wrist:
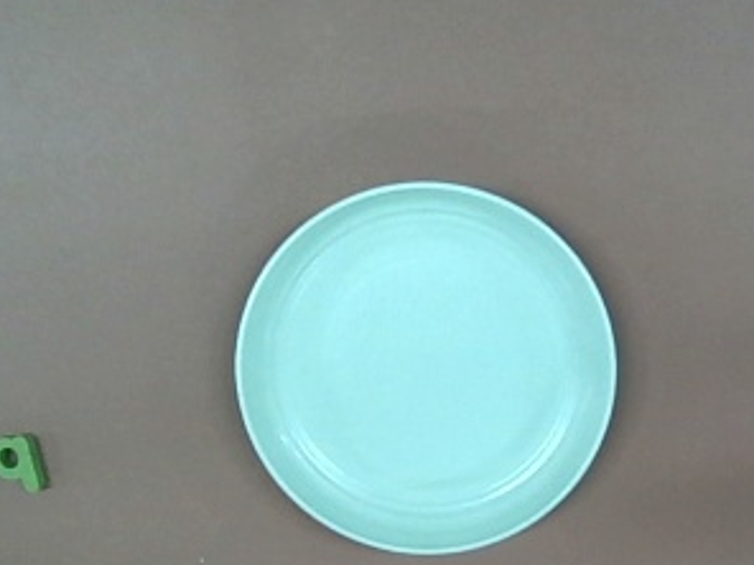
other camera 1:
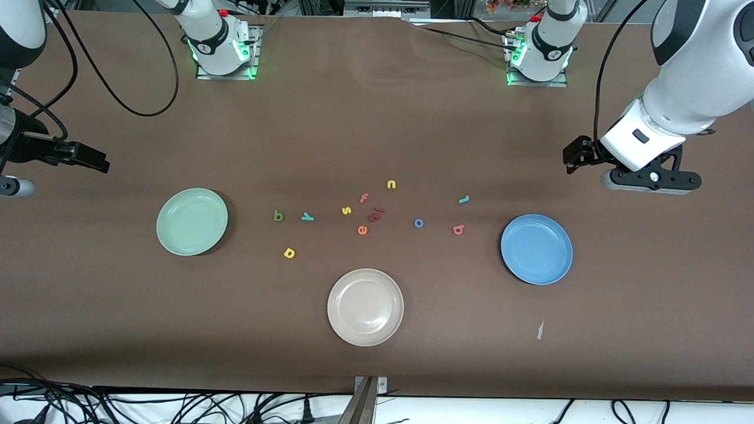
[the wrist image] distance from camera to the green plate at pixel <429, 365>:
54cm
